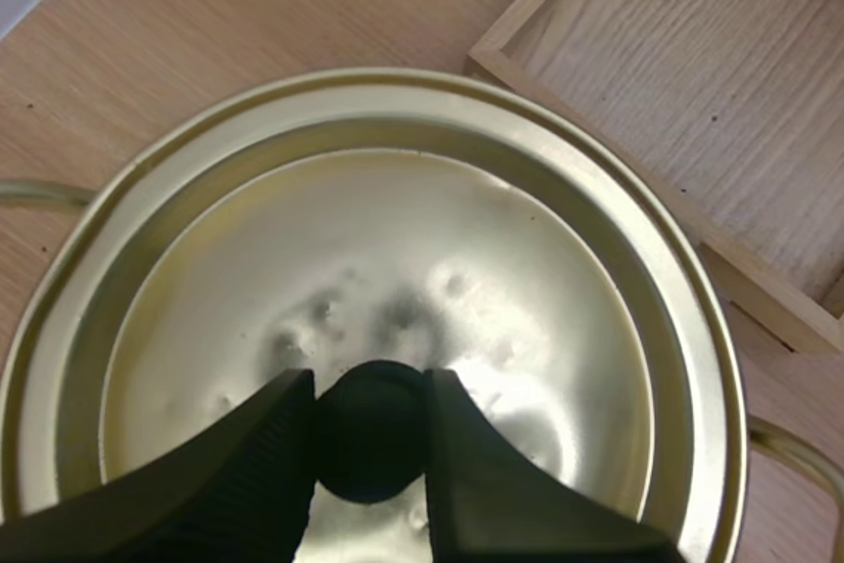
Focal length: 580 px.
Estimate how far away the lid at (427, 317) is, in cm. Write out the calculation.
Real span ~ 16.3 cm
Endpoints: (46, 275), (733, 352)
Span in the image = sqrt((733 - 46)**2 + (352 - 275)**2) = 691 px
Distance from the camera = focal length * real span / span in the image = 580 * 16.3 / 691 = 13.7 cm
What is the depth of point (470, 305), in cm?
13.9
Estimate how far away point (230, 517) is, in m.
0.08
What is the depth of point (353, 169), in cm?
14.2
